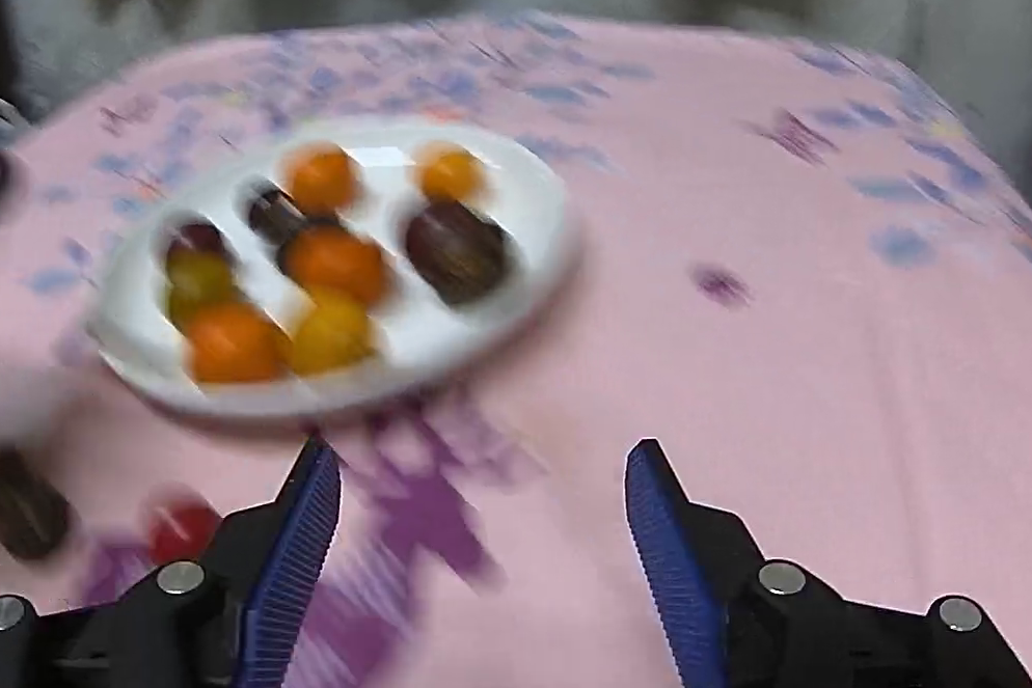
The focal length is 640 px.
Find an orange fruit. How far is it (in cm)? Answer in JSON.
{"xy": [322, 179], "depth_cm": 35.6}
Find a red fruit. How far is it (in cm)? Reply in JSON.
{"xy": [183, 525], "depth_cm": 19.0}
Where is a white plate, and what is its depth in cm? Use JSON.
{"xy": [518, 179], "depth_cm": 35.3}
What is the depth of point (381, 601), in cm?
19.0
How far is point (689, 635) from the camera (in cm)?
7.5
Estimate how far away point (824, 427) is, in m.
0.221
